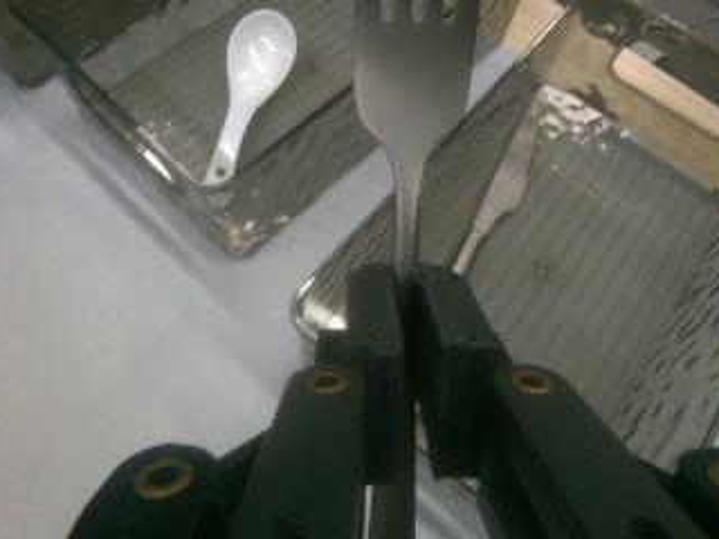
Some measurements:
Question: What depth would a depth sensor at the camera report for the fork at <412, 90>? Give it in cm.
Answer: 10.5 centimeters

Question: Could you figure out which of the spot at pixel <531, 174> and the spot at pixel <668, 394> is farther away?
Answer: The spot at pixel <531, 174>

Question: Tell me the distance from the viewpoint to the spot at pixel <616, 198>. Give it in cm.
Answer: 30.9 centimeters

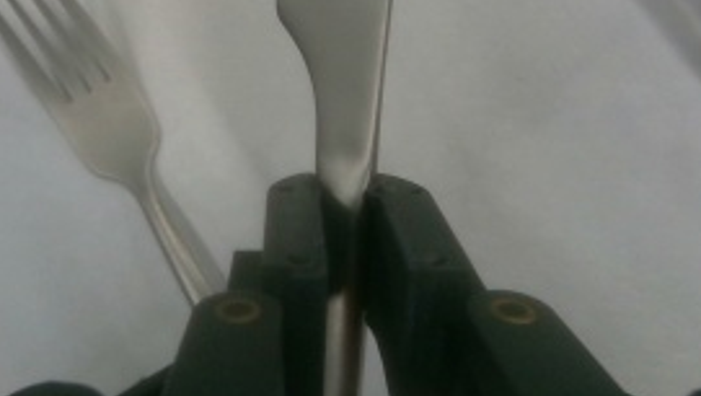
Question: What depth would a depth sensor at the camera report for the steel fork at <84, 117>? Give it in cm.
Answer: 14.8 centimeters

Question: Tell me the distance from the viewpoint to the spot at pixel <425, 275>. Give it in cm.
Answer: 7.3 centimeters

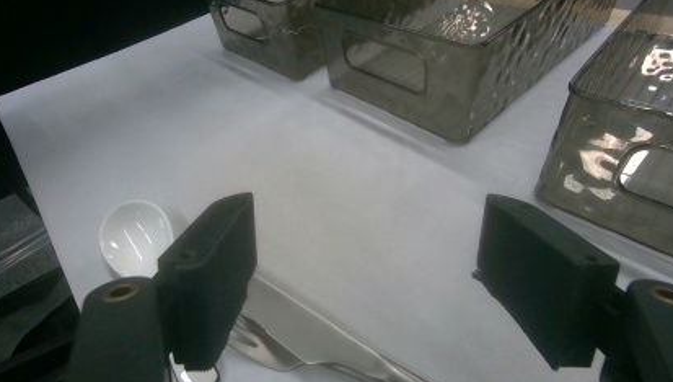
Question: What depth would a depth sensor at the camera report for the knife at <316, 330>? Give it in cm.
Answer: 18.2 centimeters

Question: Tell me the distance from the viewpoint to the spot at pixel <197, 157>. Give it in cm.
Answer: 29.6 centimeters

